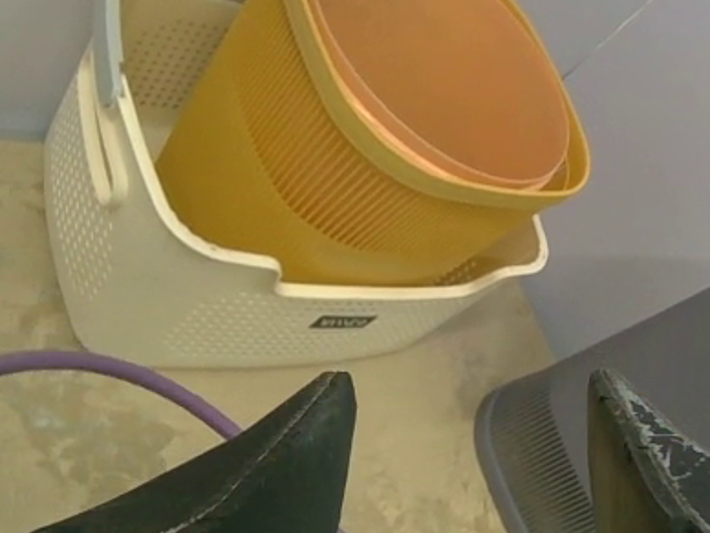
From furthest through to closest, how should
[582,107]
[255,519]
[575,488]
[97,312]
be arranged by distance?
[582,107], [575,488], [97,312], [255,519]

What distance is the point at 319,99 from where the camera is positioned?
48.9 cm

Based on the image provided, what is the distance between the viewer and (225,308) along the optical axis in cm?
58.4

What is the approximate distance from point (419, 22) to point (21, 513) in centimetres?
46.9

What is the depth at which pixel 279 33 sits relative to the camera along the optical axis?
0.521 m

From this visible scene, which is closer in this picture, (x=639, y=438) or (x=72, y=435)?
(x=639, y=438)

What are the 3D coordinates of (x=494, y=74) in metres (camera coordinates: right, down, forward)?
(0.120, -0.165, 0.664)

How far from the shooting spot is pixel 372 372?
789mm

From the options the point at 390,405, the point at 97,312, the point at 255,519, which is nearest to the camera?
the point at 255,519

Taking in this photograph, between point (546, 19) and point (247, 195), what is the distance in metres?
0.457

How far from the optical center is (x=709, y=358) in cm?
62.0

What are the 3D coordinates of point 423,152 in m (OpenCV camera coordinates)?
(0.044, -0.071, 0.493)

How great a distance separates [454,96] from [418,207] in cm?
21.5

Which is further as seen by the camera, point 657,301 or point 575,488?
point 657,301

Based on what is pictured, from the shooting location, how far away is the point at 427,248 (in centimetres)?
56.7

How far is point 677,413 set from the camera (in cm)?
64.4

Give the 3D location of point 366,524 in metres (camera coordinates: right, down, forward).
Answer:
(0.013, 0.223, 0.698)

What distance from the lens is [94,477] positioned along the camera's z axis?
0.603 m

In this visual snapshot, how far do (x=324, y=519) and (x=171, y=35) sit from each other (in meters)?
0.611

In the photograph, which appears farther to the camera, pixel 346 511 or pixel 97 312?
pixel 346 511

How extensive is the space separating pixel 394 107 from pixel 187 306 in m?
0.270

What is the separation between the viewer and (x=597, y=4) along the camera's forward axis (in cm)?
85.6
